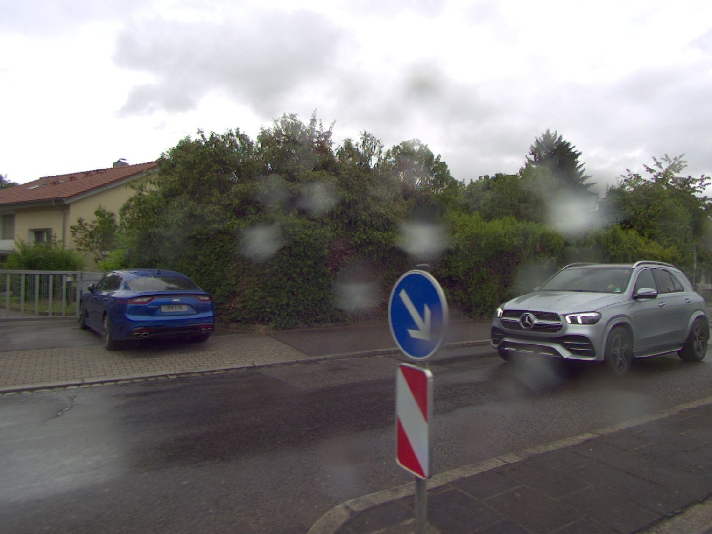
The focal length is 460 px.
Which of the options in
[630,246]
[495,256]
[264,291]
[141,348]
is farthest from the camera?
[630,246]

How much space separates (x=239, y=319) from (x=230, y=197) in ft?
8.98

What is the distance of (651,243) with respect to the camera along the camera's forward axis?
20.8 m

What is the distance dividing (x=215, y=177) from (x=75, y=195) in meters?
16.9

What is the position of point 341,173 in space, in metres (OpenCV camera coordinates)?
(-0.37, -2.32, 11.86)

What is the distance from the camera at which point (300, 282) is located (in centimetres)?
1091

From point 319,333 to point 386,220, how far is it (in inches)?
153

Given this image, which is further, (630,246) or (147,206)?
(630,246)

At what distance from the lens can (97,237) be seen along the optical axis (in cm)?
2393

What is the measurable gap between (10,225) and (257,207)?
2398cm

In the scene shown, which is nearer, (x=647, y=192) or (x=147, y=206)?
(x=147, y=206)

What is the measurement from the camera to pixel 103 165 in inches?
1174

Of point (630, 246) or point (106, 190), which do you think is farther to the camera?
point (106, 190)

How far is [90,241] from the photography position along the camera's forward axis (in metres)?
24.7

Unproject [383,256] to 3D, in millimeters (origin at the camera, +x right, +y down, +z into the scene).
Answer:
(707, -256, 12177)

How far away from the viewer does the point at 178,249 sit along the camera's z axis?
449 inches

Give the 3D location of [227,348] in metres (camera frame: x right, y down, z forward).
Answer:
(-2.35, 1.43, 8.32)

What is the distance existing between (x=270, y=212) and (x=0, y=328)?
6027mm

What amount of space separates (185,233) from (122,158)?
23.8 m

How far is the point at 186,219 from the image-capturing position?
11.4 metres

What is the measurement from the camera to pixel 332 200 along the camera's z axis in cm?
1137

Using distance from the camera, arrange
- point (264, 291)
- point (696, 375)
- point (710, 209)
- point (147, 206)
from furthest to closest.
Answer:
1. point (710, 209)
2. point (147, 206)
3. point (264, 291)
4. point (696, 375)

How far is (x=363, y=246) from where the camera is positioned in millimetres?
11648
